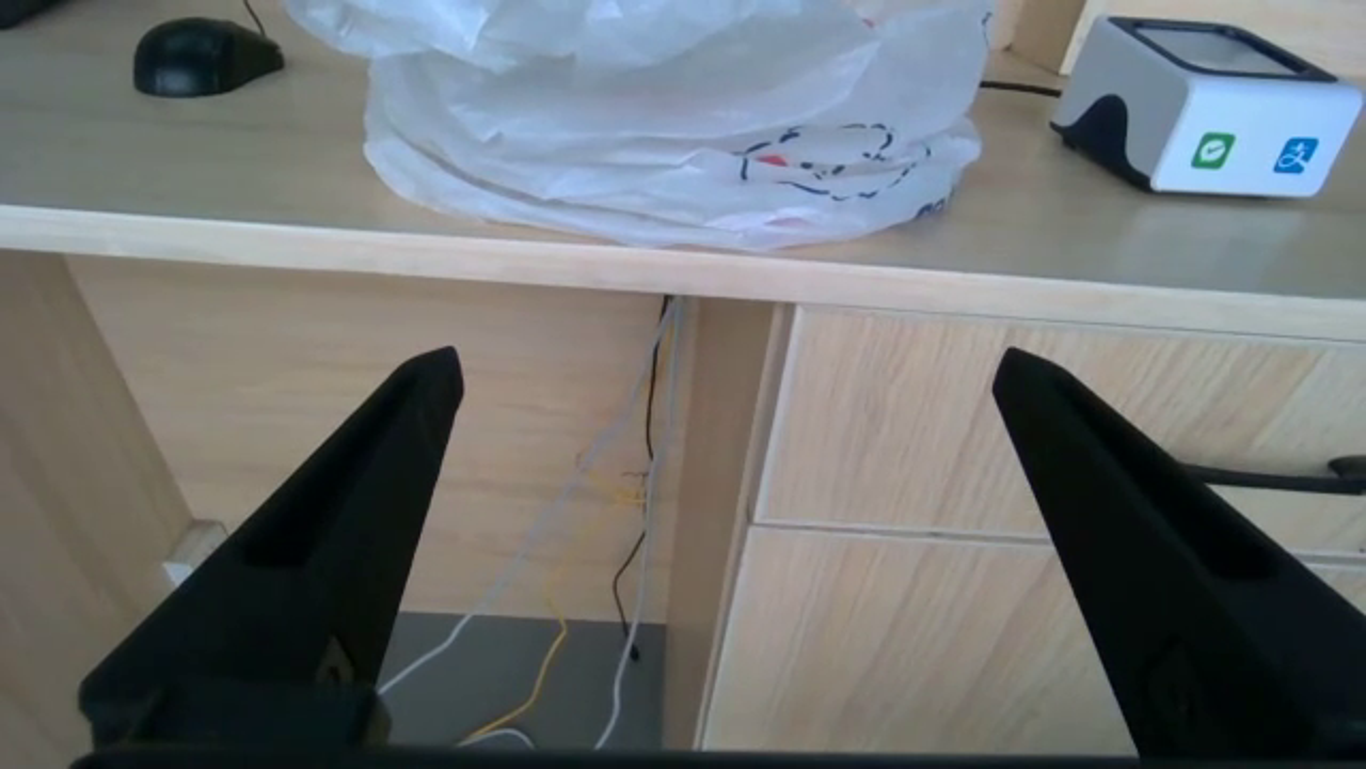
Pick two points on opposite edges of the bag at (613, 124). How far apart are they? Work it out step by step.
Actual span: about 25.9 cm
Edge pixels: (366, 124), (970, 124)
Span in the image = 970 - 366 = 604 px
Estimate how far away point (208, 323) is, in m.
0.833
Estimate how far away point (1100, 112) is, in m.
0.382
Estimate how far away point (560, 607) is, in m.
1.138
